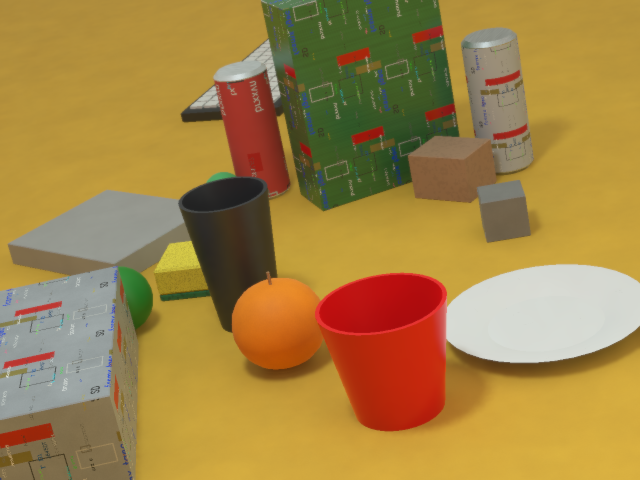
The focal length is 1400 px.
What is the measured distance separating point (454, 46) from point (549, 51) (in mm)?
143

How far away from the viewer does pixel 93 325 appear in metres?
1.037

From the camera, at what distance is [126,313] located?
1.125 m

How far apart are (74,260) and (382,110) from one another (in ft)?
1.065

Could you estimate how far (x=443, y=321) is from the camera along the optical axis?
947 mm

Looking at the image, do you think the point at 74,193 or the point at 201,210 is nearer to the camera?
the point at 201,210

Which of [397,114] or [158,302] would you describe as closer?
[158,302]

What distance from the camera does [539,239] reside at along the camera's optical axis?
1206mm

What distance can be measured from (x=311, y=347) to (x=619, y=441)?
255 mm

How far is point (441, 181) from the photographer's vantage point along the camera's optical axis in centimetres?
131.6

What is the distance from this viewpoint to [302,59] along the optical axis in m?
1.300

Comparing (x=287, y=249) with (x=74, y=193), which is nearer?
(x=287, y=249)

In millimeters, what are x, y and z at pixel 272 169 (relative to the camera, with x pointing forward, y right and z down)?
(1397, -47, -70)

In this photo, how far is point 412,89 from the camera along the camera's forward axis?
135.2cm

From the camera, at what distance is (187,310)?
3.961 feet

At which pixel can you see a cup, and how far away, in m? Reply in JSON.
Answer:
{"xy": [230, 237], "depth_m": 1.103}

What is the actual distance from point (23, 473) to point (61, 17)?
1.546m

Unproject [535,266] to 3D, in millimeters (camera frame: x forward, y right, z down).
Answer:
(1159, 178, 22)
